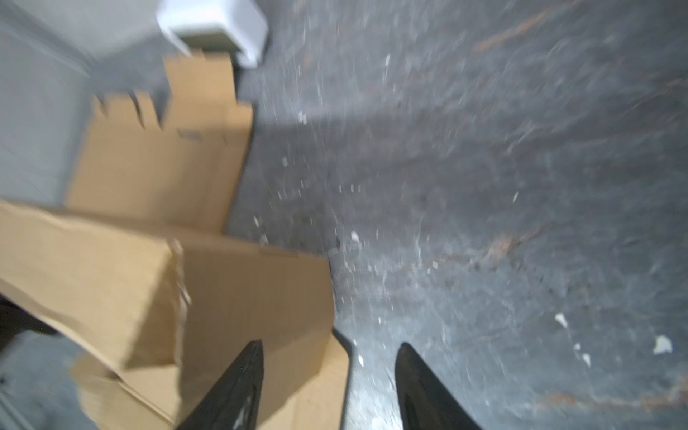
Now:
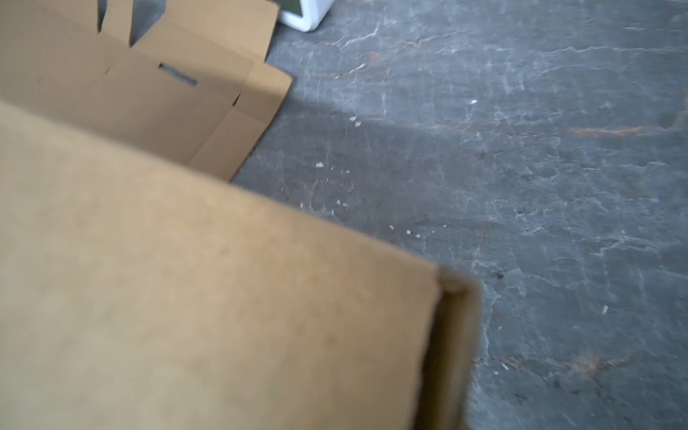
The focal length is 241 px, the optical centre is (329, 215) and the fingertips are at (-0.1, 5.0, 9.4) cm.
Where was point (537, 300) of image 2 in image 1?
[456, 207]
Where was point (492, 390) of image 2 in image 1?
[427, 284]
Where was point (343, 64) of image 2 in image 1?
[286, 77]
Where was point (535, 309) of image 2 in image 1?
[455, 215]
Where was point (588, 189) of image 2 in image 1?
[494, 97]
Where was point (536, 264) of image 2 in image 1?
[452, 179]
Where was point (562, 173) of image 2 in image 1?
[470, 91]
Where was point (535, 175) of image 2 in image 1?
[446, 103]
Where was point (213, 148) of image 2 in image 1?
[220, 177]
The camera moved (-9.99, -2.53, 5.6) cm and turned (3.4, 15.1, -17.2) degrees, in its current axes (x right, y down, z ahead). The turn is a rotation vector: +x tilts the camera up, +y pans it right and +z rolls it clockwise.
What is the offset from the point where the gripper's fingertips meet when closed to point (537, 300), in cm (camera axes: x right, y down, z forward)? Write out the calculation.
In image 1: (456, 207)
Lens distortion: small
With the camera's turn undone = (456, 207) rotated by (-3.4, -15.1, 17.2) degrees = (379, 247)
Parallax in x = 379 − 537 = -158 px
Pixels from centre = 379 − 329 = 50 px
Depth = (focal length × move right − pixels from centre × move ahead) ÷ parallax = (241 × (-9.99) − 50 × 5.6) ÷ (-158) = (-2407.59 − 280) ÷ (-158) = -2687.59 ÷ (-158) = 17.0 cm
Right of the camera ≈ 14.8 cm
Down from the camera ≈ 5.6 cm
From the fingertips = (right, down, depth) − fingertips = (14.8, 5.6, 17.0) − (-0.1, 5.0, 9.4) = (14.9, 0.6, 7.6) cm
Between the fingers? no
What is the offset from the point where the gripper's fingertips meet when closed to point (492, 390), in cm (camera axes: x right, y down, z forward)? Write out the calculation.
In image 1: (427, 284)
Lens distortion: small
With the camera's turn undone = (427, 284) rotated by (-3.4, -15.1, 17.2) degrees = (336, 311)
Parallax in x = 336 − 492 = -156 px
Pixels from centre = 336 − 329 = 7 px
Depth = (focal length × move right − pixels from centre × move ahead) ÷ parallax = (241 × (-9.99) − 7 × 5.6) ÷ (-156) = (-2407.59 − 39.2) ÷ (-156) = -2446.79 ÷ (-156) = 15.7 cm
Right of the camera ≈ 10.7 cm
Down from the camera ≈ 10.7 cm
From the fingertips = (right, down, depth) − fingertips = (10.7, 10.7, 15.7) − (-0.1, 5.0, 9.4) = (10.8, 5.7, 6.3) cm
Between the fingers? no
